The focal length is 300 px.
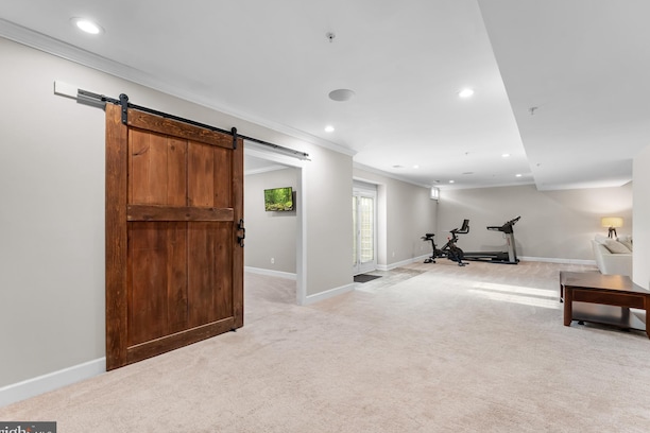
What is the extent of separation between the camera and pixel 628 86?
2.39 metres

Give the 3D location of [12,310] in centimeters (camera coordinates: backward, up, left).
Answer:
(-202, -63, 211)

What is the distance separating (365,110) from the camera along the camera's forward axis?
3509 mm

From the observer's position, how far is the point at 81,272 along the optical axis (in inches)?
91.7

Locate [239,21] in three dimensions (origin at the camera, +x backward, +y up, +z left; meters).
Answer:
(-1.96, 1.26, 0.55)

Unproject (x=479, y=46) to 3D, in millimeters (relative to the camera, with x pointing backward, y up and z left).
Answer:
(-2209, 1233, -1117)

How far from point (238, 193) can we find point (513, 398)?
304 centimetres

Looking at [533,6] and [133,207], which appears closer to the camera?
[533,6]

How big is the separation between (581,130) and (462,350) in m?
2.89

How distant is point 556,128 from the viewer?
11.3 feet

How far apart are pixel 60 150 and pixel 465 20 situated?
297 centimetres

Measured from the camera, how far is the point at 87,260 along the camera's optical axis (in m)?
2.36

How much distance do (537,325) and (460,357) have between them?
1.53 m

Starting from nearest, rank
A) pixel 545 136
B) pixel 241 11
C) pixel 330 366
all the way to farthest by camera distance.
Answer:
pixel 241 11 → pixel 330 366 → pixel 545 136

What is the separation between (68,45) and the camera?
224 centimetres

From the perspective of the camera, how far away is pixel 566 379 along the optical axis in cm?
231

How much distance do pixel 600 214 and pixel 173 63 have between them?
1104 centimetres

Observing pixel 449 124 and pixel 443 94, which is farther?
pixel 449 124

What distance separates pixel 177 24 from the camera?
200 cm

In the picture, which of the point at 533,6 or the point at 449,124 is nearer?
the point at 533,6

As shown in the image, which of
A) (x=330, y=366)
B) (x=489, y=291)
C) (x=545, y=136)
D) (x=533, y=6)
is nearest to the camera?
(x=533, y=6)

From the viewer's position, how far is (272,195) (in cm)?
679

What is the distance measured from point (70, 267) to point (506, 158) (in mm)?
6787
